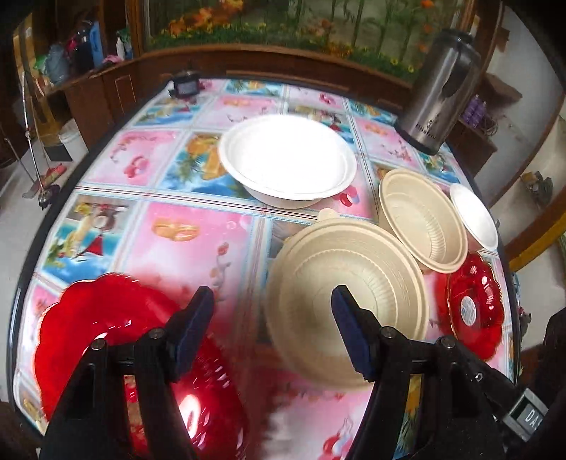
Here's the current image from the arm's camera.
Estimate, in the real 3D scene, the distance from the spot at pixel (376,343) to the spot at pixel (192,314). About 7.9 centimeters.
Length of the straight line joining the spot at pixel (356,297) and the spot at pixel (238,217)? About 14.6 centimeters.
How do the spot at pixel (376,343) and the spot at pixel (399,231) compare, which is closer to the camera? The spot at pixel (376,343).
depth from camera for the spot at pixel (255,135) About 25.1 centimeters.
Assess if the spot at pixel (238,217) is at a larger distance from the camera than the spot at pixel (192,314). Yes.
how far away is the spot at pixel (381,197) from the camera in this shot About 20.7 centimeters.
